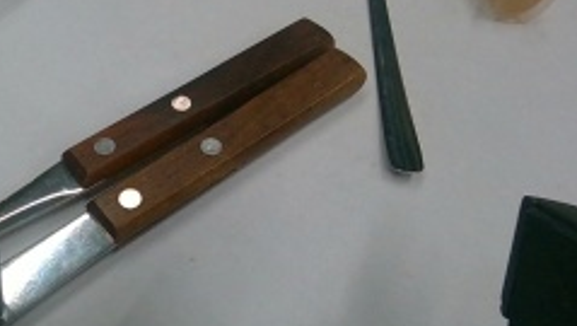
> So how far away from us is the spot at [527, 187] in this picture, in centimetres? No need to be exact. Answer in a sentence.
Along the camera's viewing axis, the spot at [527, 187] is 17 cm out.
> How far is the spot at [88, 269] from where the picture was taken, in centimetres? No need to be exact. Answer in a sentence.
Measured from the camera, the spot at [88, 269] is 13 cm away.
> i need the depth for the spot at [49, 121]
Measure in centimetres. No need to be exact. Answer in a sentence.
Along the camera's viewing axis, the spot at [49, 121] is 15 cm out.
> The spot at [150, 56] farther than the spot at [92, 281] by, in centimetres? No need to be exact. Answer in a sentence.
Taking the spot at [92, 281] as the reference, the spot at [150, 56] is farther away by 5 cm.
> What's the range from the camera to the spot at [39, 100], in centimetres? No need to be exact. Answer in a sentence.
The z-distance from the camera to the spot at [39, 100] is 16 cm.
